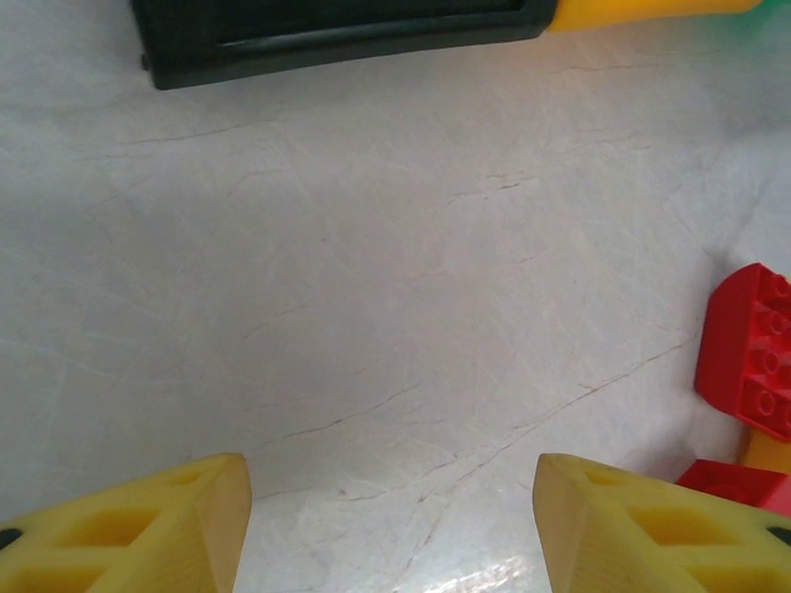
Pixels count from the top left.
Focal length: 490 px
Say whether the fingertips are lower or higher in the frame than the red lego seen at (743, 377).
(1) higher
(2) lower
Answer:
(2)
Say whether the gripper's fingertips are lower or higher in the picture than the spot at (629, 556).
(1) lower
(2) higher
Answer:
(2)
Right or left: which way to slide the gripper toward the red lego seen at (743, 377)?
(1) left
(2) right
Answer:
(2)
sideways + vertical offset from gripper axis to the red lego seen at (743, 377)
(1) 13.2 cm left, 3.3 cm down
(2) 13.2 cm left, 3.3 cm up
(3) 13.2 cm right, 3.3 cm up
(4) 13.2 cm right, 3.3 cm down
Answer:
(4)
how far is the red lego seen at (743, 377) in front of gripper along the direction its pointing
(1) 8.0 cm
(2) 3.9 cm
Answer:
(1)
